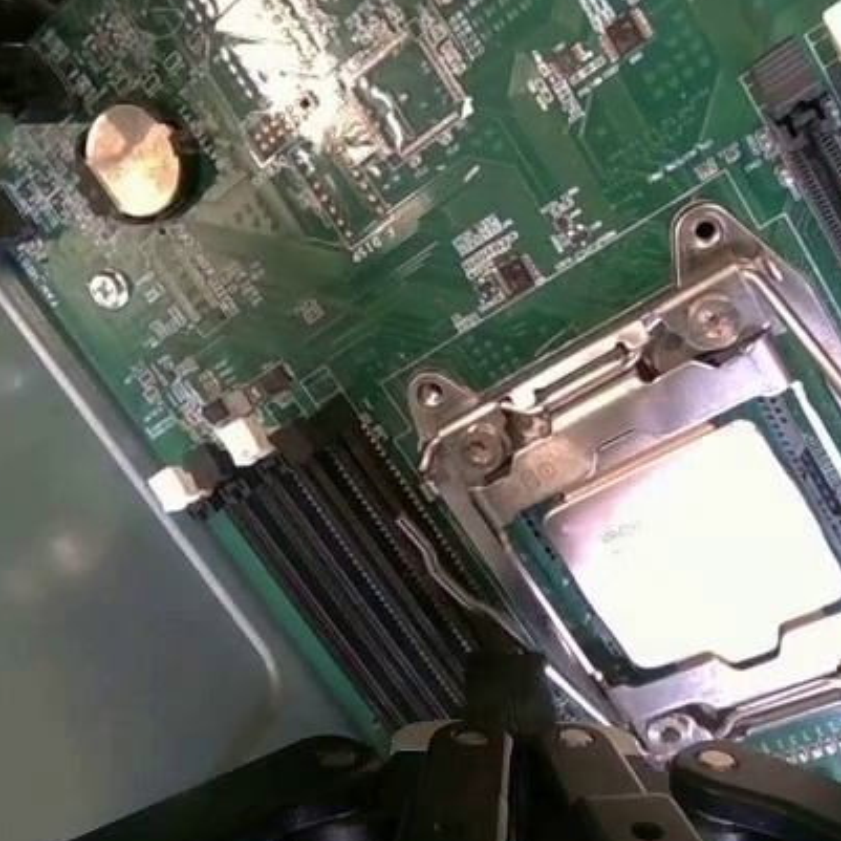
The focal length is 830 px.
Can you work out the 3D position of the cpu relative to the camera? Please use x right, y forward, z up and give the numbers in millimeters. (50, 143, -17)
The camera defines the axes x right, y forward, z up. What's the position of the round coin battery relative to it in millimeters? (-54, 150, 52)
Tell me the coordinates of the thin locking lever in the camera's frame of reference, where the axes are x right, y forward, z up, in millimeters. (4, 169, -29)
